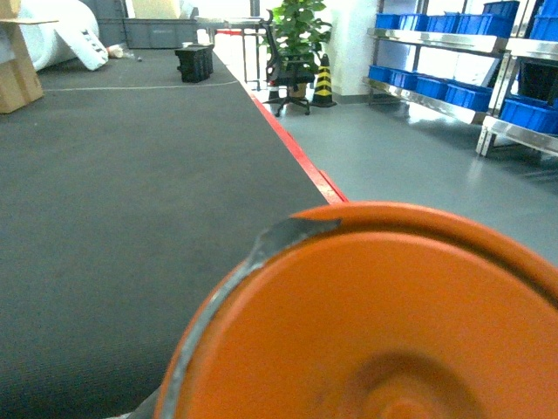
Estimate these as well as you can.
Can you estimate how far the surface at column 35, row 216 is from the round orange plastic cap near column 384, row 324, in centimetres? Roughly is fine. That's roughly 64 centimetres.
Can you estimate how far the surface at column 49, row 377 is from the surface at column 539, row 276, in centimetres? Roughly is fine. That's roughly 39 centimetres.
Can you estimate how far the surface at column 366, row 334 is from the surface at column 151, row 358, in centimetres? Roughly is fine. That's roughly 33 centimetres.
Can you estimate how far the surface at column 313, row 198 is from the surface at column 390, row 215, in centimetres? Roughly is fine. That's roughly 53 centimetres.
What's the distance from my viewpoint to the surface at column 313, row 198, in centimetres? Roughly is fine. 62 centimetres.
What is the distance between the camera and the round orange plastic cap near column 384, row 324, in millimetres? Looks like 83 millimetres.
